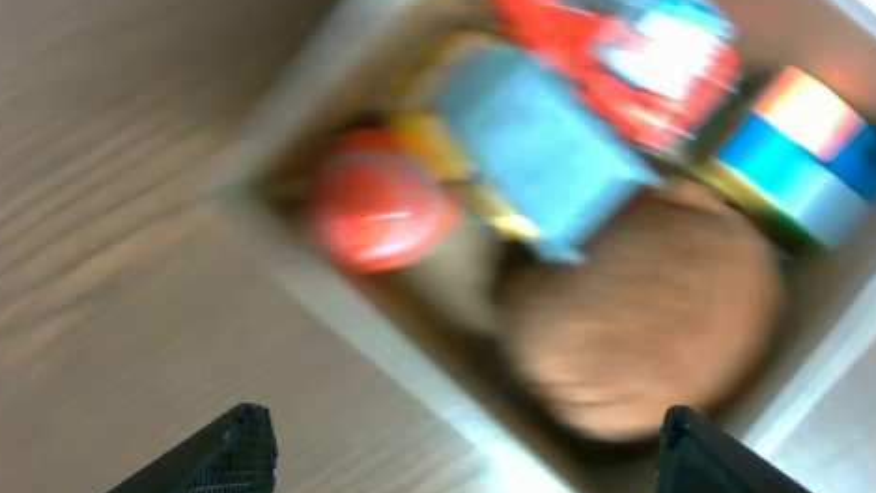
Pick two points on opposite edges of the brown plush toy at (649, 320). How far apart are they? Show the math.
Real size ≈ 7.4 cm
Endpoints: (597, 236), (703, 406)
Size in pixels = √((703 − 597)² + (406 − 236)²) = 200 px
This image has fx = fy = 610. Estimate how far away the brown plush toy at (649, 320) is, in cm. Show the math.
Depth = focal length × real size ÷ size in pixels = 610 × 7.4 ÷ 200 = 22.6 cm
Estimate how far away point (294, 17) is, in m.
0.301
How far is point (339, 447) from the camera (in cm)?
29.4
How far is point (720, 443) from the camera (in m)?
0.076
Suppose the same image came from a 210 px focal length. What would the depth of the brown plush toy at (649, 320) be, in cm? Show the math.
Depth = focal length × real size ÷ size in pixels = 210 × 7.4 ÷ 200 = 7.8 cm
